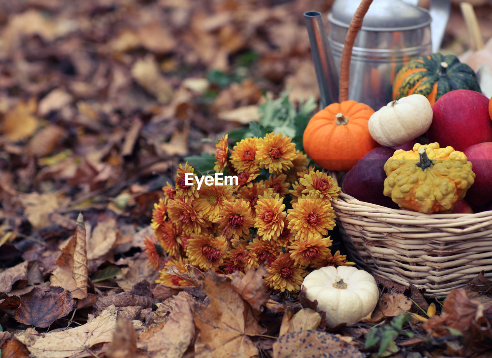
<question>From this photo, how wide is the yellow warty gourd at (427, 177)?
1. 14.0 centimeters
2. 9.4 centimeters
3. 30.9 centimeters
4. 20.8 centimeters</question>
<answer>2</answer>
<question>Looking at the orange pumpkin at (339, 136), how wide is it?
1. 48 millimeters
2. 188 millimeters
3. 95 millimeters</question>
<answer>3</answer>
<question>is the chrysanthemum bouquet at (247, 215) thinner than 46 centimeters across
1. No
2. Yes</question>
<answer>2</answer>
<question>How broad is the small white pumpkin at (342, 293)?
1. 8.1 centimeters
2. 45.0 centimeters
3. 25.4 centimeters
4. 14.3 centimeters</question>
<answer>1</answer>
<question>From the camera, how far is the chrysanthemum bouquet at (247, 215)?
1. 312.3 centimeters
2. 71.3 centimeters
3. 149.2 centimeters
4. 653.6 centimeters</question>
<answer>2</answer>
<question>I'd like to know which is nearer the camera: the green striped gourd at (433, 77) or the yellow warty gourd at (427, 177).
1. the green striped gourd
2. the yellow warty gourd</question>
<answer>2</answer>
